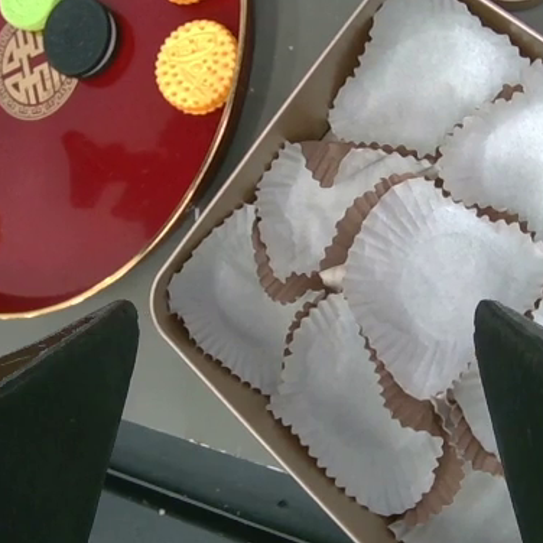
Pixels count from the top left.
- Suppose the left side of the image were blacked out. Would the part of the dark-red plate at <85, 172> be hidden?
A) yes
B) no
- A) yes
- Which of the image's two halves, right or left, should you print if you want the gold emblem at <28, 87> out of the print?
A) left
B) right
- B) right
